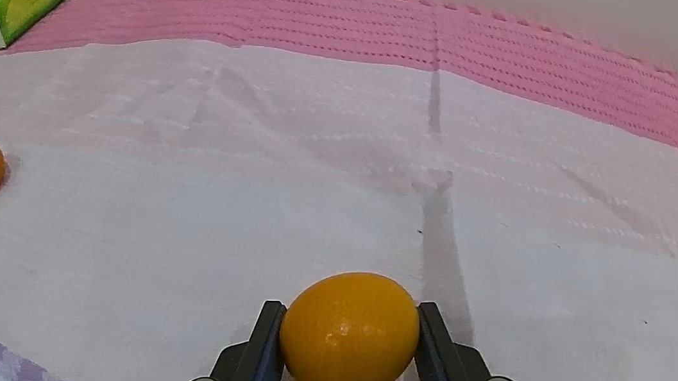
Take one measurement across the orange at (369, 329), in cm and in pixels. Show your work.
Actual size: about 3.8 cm
Endpoints: (284, 358), (417, 314)
Size in the image = sqrt((417 - 284)^2 + (358 - 314)^2) = 140 px
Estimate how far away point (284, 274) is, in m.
0.15
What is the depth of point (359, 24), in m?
0.30
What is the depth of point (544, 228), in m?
0.18
